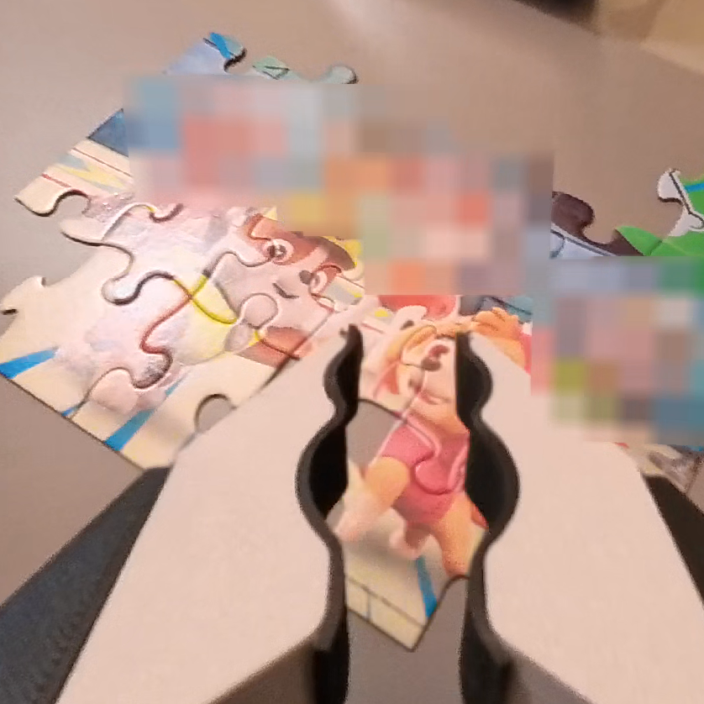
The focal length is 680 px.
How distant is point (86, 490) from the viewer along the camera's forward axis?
21.5 centimetres

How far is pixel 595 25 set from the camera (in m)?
0.316

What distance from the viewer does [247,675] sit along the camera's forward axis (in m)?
0.066

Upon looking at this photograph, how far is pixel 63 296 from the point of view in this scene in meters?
0.254

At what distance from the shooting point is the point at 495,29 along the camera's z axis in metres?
0.319

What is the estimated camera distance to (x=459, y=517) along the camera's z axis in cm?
20.0

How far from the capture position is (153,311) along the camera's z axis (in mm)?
248

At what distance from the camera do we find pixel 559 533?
8.0 cm

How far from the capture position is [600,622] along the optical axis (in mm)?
68
